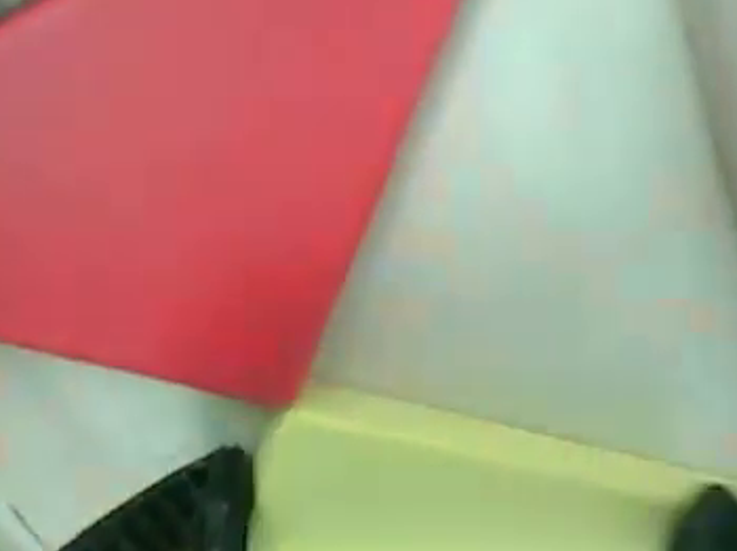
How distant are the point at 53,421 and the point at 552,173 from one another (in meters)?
0.070

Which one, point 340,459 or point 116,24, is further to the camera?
point 340,459

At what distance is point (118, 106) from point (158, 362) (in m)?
0.032

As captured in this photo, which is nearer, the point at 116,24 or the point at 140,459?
the point at 116,24

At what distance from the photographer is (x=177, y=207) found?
0.104m

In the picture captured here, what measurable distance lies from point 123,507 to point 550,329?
2.22 inches

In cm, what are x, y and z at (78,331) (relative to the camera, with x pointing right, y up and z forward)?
(-3.4, -0.7, 11.0)

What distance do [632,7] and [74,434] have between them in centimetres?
8.4

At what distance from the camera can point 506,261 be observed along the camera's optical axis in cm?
11.5

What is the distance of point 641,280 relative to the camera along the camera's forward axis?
117 millimetres

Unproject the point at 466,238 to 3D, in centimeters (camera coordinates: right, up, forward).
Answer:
(1.1, 0.4, 11.4)

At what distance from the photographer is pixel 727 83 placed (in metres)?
0.104

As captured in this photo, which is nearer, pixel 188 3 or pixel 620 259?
pixel 188 3

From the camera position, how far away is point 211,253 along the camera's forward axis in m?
0.107

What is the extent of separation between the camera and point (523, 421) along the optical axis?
0.418 ft

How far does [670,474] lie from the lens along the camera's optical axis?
0.131 m

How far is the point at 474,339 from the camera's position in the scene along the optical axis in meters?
0.121

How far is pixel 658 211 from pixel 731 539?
3.8cm

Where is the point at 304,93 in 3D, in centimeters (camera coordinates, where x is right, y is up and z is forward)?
(-0.7, 1.9, 9.9)

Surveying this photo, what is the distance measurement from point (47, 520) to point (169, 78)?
0.069m

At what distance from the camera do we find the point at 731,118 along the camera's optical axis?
0.106 m
